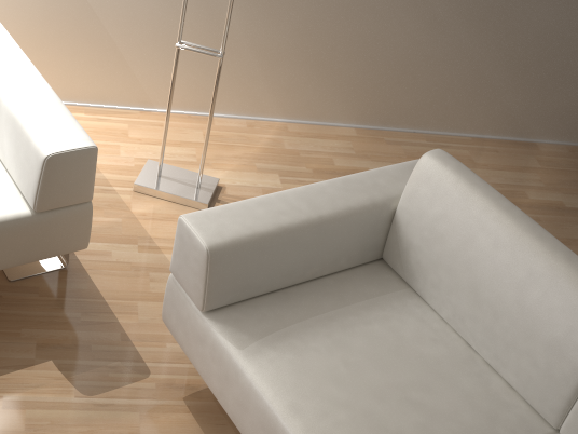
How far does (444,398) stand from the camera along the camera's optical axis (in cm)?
242

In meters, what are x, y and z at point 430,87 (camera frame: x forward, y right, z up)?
(4.13, 0.62, 0.56)

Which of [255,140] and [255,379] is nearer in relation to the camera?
[255,379]

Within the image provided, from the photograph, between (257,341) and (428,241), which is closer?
(257,341)

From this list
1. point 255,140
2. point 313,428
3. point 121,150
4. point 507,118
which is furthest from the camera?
point 507,118

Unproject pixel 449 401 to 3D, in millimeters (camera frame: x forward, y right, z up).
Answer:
(2414, 391, -447)

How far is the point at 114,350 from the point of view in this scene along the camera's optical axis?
286 centimetres

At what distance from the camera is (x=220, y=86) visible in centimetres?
395

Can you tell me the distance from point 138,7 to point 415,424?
6.81ft

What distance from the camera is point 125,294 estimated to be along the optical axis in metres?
3.06

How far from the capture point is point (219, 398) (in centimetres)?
251

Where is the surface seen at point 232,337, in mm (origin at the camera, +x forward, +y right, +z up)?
(2459, -147, -306)

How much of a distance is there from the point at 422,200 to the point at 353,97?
1.50 meters

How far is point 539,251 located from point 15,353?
1.50 m

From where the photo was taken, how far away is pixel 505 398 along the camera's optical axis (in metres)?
2.47

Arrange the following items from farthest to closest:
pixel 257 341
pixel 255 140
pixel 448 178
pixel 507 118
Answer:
pixel 507 118
pixel 255 140
pixel 448 178
pixel 257 341

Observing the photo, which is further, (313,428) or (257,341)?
(257,341)

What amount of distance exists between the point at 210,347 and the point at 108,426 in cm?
40

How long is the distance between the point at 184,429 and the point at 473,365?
81 centimetres

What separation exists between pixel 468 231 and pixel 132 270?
3.83ft

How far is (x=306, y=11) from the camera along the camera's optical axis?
3.80 meters

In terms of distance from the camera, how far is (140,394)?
2.75 m

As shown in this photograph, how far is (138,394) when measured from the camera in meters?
2.74
